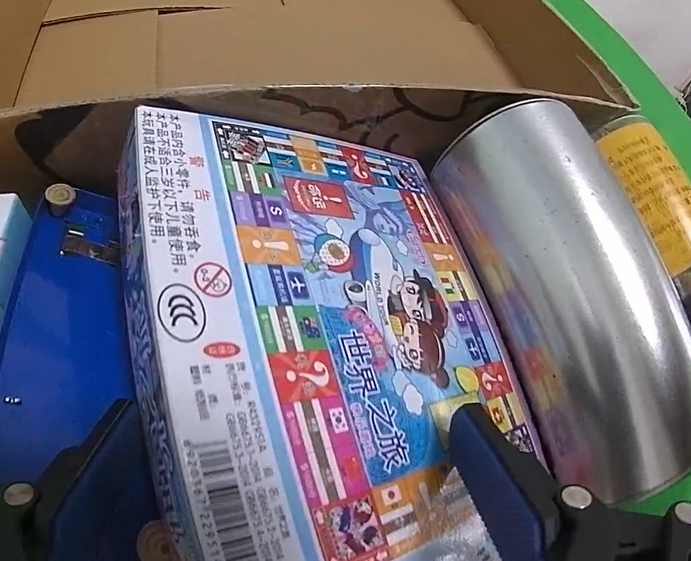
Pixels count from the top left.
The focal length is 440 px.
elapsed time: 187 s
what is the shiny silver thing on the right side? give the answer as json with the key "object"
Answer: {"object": "metal cylinder"}
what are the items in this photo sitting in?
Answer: they're packed inside an open brown cardboard box on a green surface.
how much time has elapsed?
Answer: 187 s
how about the cardboard tray near 222,6, is it farther than 36 centimetres from the camera
Answer: No
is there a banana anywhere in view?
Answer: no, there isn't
